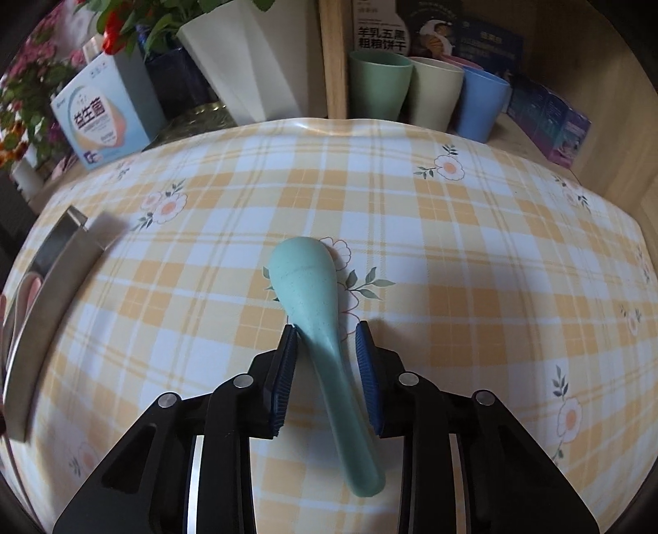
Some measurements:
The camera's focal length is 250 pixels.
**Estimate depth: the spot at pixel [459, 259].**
150 mm

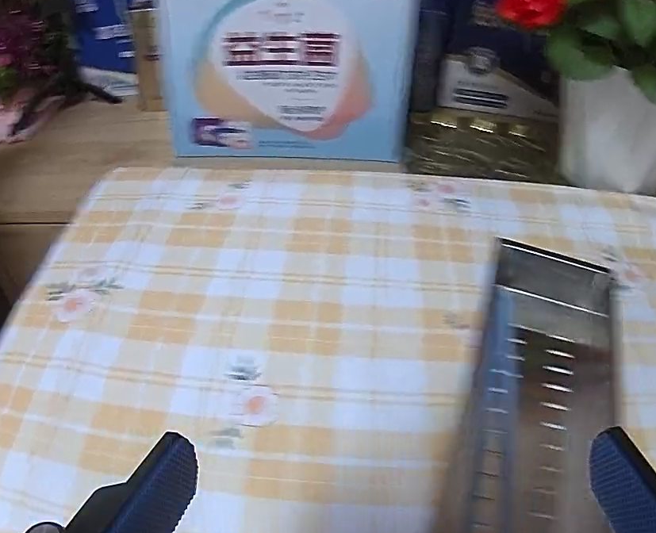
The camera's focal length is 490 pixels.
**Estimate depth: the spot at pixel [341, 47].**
484 mm

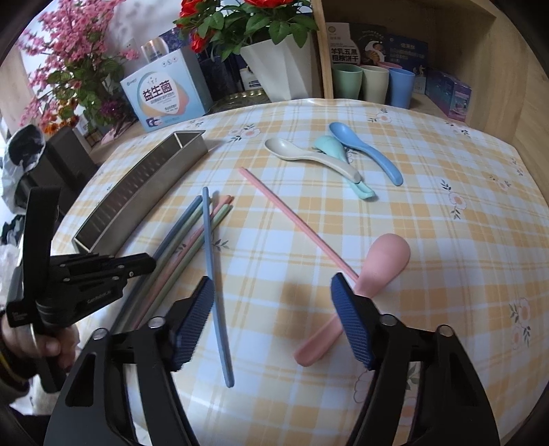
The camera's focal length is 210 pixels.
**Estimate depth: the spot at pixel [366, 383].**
118 mm

